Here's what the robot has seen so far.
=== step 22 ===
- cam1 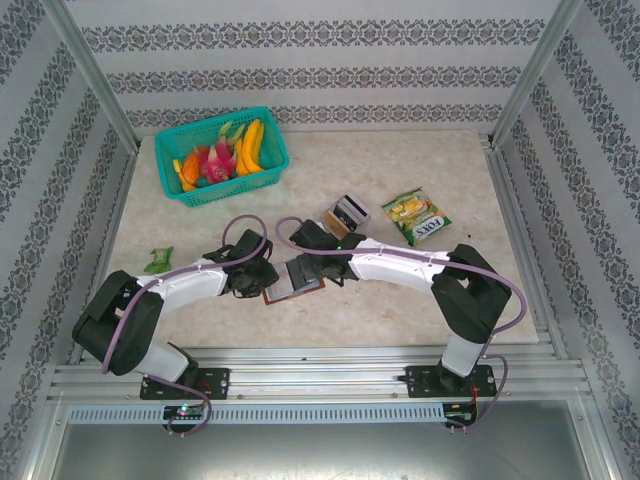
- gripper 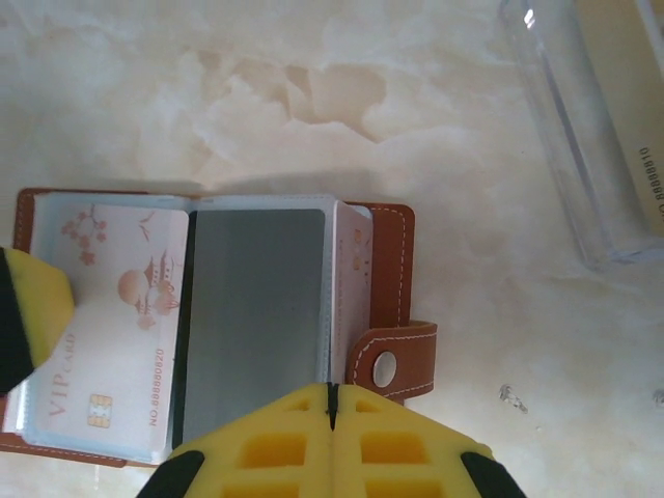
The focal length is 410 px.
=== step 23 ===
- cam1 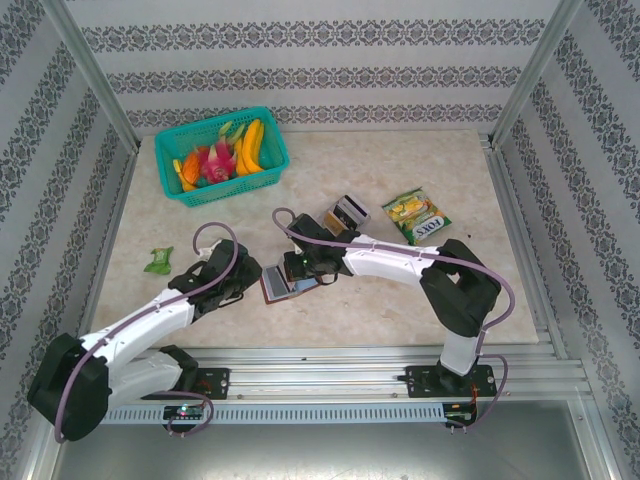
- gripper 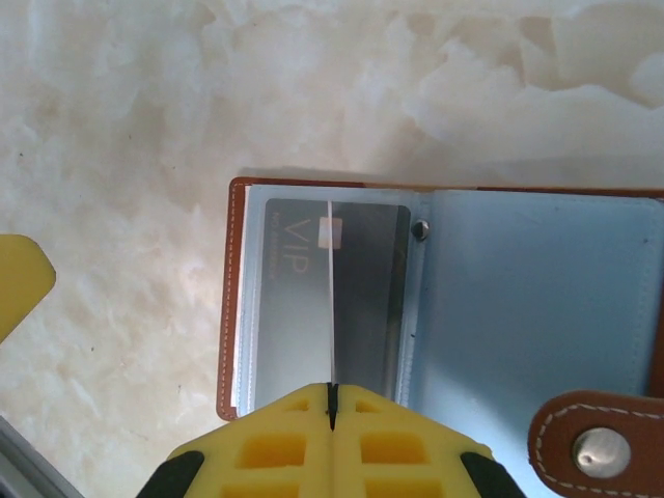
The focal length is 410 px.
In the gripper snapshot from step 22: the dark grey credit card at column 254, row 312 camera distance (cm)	13.0
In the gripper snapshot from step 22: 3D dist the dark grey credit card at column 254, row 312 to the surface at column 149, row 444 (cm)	6.5
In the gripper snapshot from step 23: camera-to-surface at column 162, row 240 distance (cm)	19.4
